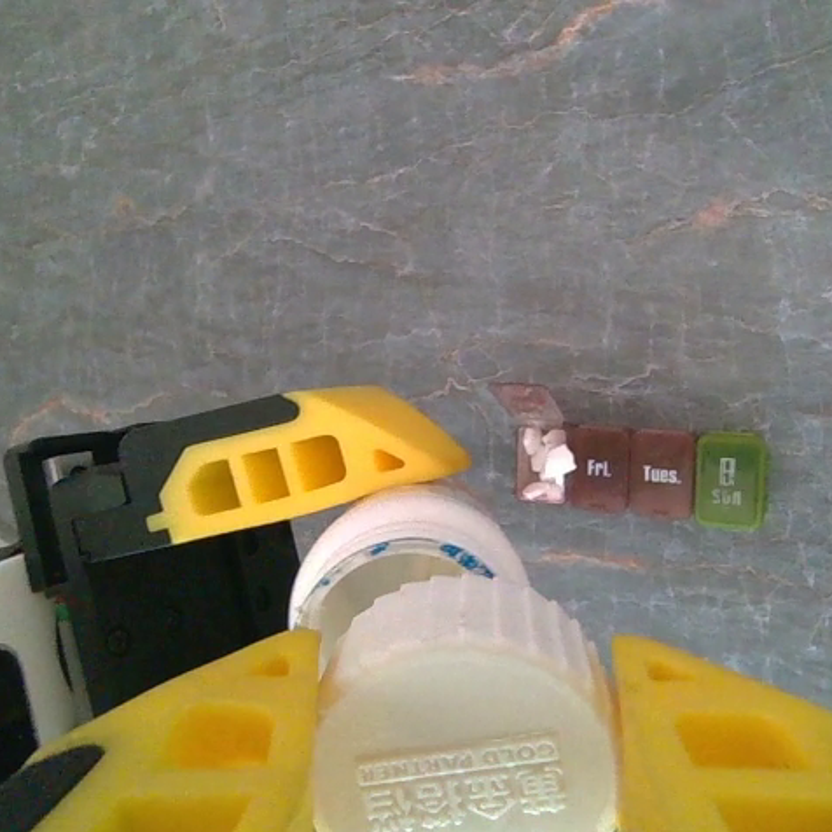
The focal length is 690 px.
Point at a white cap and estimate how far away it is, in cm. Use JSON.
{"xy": [465, 729], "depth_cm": 7.3}
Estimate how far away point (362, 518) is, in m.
0.117
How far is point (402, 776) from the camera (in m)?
0.073
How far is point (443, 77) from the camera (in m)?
0.355
